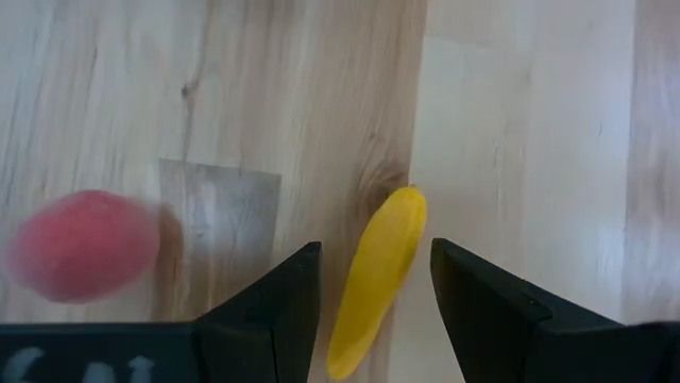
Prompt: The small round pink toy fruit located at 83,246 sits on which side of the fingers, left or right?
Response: Left.

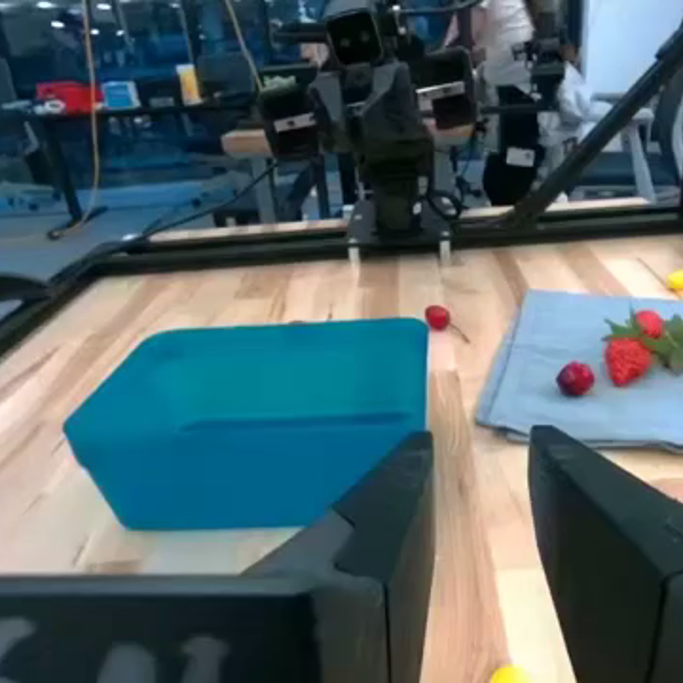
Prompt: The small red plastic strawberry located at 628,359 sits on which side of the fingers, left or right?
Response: Right.

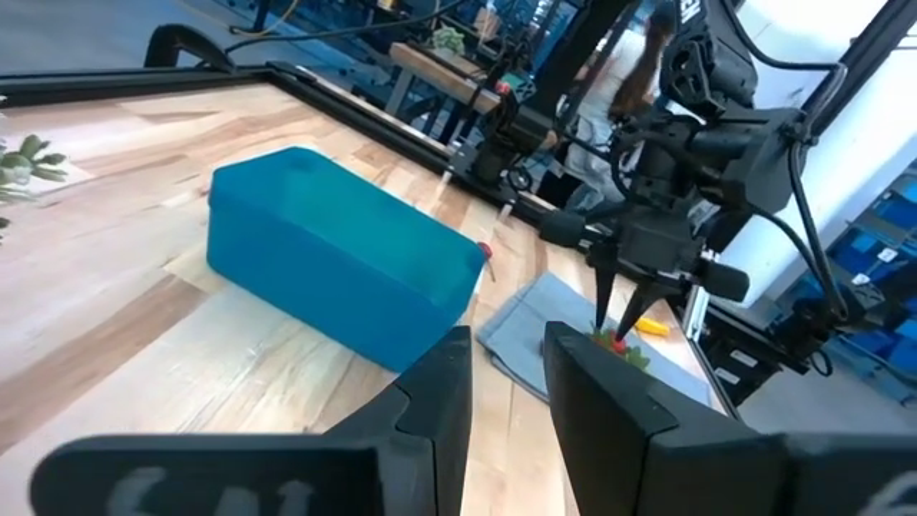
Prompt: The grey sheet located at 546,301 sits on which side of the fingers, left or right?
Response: Right.

